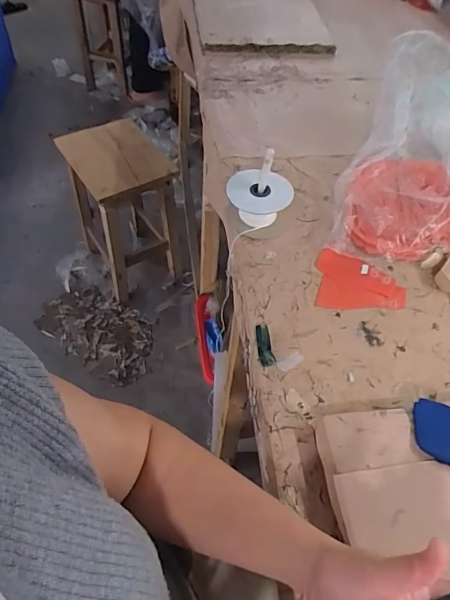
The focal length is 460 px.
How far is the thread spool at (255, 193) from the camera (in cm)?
65.6
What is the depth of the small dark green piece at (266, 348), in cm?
53.8
